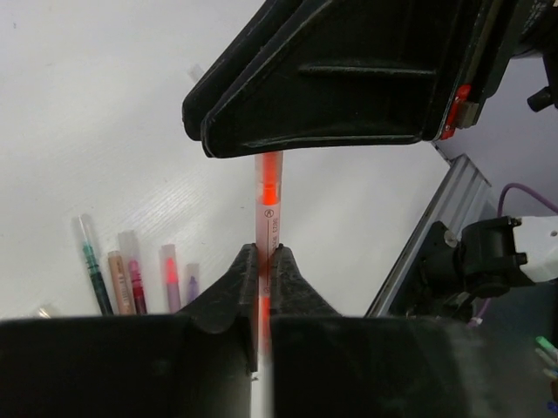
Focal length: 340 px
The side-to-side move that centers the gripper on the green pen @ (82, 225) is 7.0 inches left.
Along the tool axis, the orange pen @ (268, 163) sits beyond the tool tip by 0.3 inches.
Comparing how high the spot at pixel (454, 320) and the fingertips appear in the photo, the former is lower.
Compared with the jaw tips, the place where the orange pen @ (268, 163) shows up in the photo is higher.
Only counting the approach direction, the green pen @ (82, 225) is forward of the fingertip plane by 4.3 inches.
